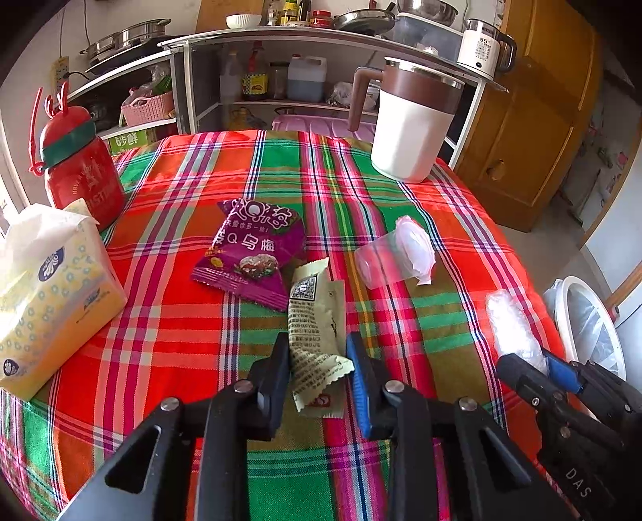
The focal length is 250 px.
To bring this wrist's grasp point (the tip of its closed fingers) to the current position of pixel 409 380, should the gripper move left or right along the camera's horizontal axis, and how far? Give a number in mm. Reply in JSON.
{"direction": "right", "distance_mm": 51}

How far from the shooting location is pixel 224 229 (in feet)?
0.419

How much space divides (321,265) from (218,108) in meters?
1.117

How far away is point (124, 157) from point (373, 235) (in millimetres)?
340

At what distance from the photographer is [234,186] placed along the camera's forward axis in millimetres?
210

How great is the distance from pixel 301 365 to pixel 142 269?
13.2 centimetres

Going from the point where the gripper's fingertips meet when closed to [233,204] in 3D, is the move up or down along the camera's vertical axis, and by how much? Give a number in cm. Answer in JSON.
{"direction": "up", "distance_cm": 7.6}

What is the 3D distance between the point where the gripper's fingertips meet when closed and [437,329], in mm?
77

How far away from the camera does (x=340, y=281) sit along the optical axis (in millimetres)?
139

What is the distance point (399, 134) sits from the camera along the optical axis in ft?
0.692

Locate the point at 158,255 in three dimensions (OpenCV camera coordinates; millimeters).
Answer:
(-116, -15, 153)

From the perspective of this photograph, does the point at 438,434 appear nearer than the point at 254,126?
Yes

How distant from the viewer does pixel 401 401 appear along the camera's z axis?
7.0cm

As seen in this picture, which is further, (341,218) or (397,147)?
(397,147)

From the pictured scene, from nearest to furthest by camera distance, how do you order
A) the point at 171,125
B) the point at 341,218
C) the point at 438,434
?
1. the point at 438,434
2. the point at 341,218
3. the point at 171,125

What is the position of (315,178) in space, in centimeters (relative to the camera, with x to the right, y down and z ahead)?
(-0.2, -9.7, 23.3)

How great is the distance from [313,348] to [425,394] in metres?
0.070

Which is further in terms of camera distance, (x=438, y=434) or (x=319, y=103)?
(x=319, y=103)

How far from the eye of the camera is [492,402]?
112 mm

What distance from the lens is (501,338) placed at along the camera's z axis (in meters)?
0.117

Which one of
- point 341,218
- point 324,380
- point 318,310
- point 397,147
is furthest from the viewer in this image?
point 397,147

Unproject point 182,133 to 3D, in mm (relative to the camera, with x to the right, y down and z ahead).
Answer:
(-471, -498, 662)

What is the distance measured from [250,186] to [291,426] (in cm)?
19.5

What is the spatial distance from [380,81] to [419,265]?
21.6 cm

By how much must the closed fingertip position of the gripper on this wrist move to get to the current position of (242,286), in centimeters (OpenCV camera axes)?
(-4.2, -2.9, 0.4)

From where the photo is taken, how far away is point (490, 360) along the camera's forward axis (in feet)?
0.424

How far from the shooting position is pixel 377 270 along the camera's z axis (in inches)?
5.97
